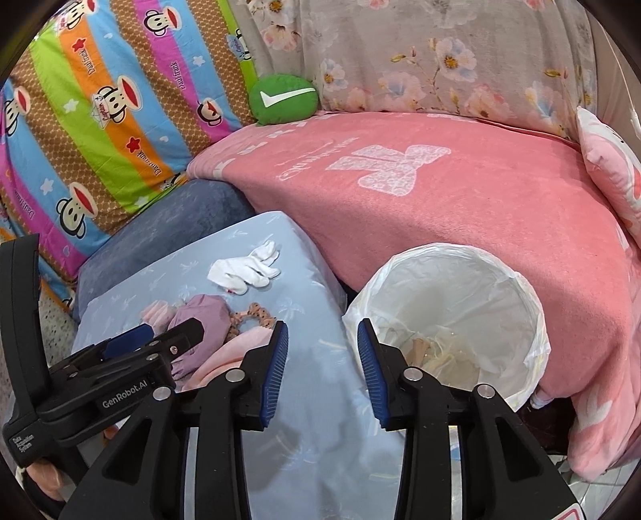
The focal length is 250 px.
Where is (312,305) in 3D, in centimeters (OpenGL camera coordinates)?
(-1.3, -4.8, -32.7)

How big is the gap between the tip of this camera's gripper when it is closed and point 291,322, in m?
0.191

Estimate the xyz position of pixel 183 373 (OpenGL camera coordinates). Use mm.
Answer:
(-168, -126, -247)

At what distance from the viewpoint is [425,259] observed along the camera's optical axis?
336 mm

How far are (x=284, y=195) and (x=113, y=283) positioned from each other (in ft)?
1.879

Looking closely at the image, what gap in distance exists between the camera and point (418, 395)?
0.069 metres

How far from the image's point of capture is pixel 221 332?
279 millimetres

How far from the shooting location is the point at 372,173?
45.8 cm

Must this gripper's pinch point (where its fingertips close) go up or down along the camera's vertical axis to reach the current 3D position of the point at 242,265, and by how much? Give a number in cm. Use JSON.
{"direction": "up", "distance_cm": 4.2}

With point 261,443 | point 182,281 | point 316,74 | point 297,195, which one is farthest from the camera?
point 316,74

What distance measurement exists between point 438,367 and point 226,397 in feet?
1.304

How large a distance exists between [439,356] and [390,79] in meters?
0.980

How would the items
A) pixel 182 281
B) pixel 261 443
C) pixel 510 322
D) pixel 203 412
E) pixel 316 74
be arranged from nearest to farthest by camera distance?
pixel 203 412
pixel 261 443
pixel 510 322
pixel 182 281
pixel 316 74

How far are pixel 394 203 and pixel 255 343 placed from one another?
0.296 m

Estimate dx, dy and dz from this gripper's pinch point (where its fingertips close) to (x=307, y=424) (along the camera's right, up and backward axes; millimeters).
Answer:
(-16, -120, -86)

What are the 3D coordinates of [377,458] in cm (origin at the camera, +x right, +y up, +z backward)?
(5.1, -17.5, -17.6)

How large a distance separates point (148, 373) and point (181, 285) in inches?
14.82

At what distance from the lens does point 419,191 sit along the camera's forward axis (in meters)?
0.391

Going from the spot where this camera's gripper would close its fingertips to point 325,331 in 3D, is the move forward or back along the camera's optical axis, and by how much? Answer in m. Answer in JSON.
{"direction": "forward", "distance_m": 0.164}

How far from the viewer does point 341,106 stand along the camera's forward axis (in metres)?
1.009

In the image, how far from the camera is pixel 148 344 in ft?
0.374

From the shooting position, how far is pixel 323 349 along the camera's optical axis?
0.899 ft

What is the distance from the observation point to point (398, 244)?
1.310 ft

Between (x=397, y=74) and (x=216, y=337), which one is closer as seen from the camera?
(x=216, y=337)

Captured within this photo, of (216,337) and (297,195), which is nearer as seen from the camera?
(216,337)

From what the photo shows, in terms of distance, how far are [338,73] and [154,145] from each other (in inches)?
33.51
